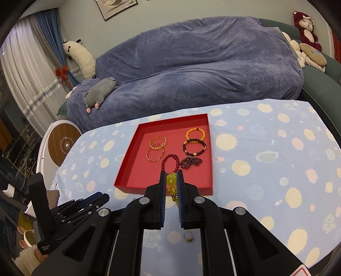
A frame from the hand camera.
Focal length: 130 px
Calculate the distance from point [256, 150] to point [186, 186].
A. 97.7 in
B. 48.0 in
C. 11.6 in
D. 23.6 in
C
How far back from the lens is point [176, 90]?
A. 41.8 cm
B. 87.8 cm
B
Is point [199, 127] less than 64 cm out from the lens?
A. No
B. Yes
B
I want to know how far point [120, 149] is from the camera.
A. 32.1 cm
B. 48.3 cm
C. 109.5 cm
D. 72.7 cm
B
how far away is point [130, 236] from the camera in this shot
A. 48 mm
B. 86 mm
A
